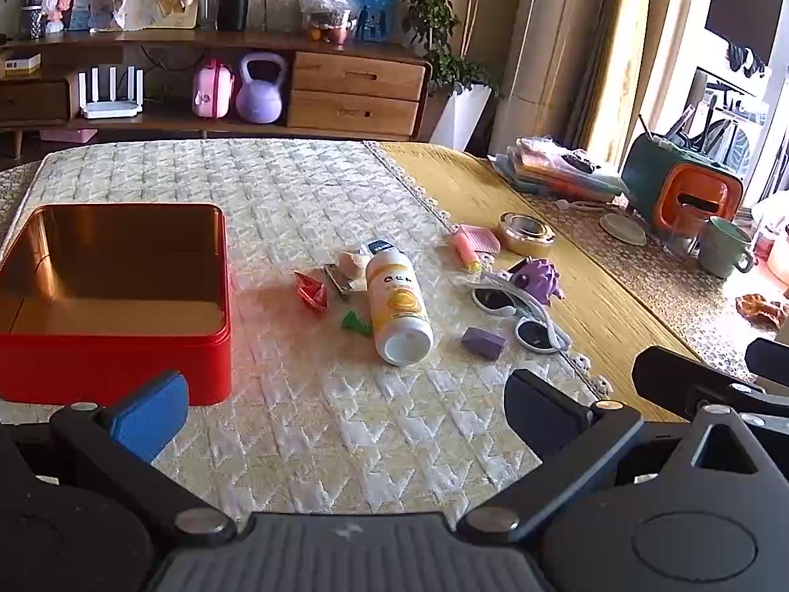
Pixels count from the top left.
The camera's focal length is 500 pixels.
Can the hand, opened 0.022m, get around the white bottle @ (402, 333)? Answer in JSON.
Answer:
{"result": false}
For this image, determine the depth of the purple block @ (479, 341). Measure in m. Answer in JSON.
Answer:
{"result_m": 0.410}
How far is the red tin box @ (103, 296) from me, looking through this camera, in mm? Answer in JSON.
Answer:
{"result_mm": 399}
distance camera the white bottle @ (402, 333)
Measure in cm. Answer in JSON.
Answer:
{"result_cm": 36.8}
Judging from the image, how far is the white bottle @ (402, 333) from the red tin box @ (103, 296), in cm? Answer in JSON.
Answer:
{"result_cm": 25.7}
